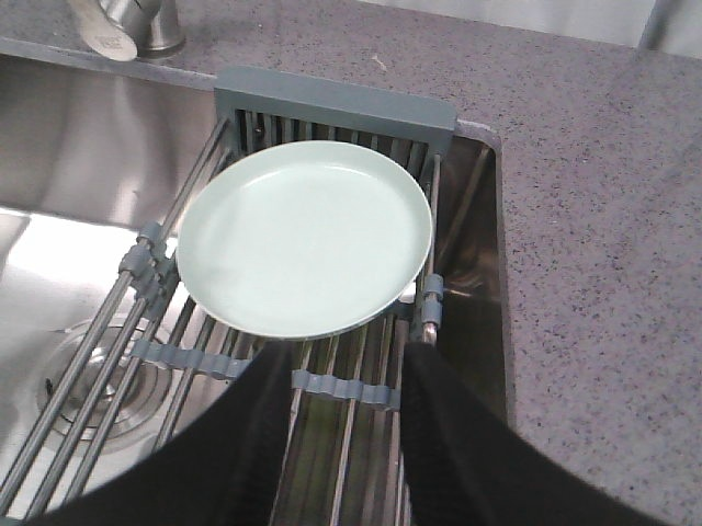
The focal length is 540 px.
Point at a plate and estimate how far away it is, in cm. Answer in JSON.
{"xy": [305, 238], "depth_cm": 40.8}
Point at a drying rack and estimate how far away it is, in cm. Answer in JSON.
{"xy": [267, 109], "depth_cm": 44.1}
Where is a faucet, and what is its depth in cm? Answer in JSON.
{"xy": [123, 30], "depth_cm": 39.0}
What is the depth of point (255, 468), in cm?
7.3
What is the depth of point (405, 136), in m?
0.438
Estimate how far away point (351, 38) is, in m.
0.506
